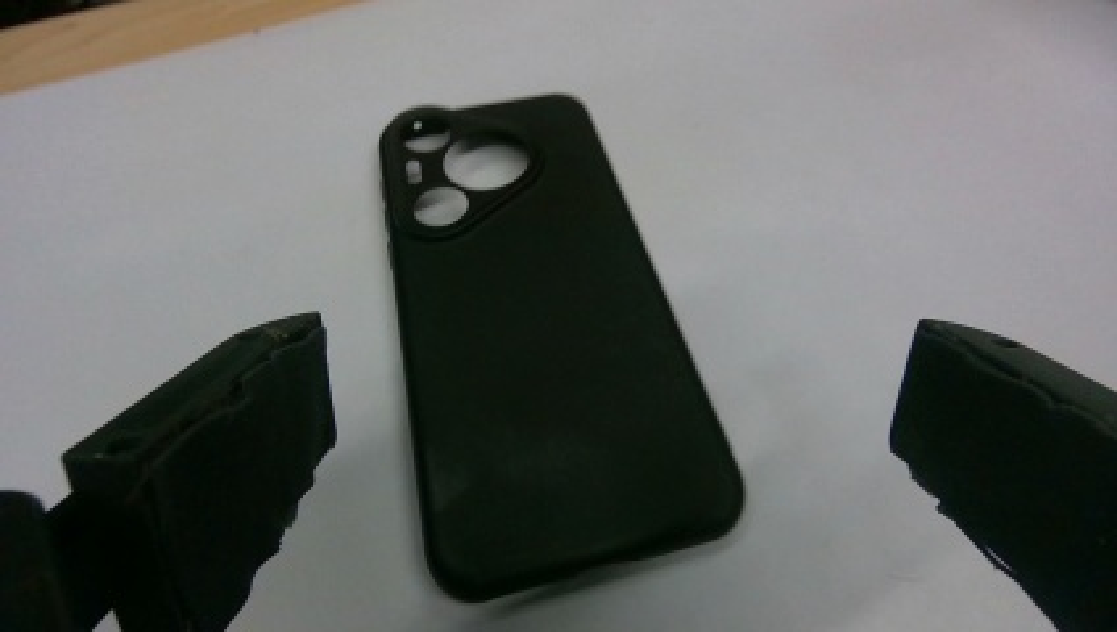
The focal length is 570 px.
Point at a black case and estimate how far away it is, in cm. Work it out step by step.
Position in the image: (549, 327)
Edge pixels: (405, 366), (665, 297)
Size in pixels = sqrt((665 - 405)^2 + (366 - 297)^2) = 269 px
True size: about 7.5 cm
Distance = focal length * true size / size in pixels = 570 * 7.5 / 269 = 15.9 cm
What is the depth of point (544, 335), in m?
0.158
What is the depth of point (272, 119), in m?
0.221
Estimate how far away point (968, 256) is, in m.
0.186
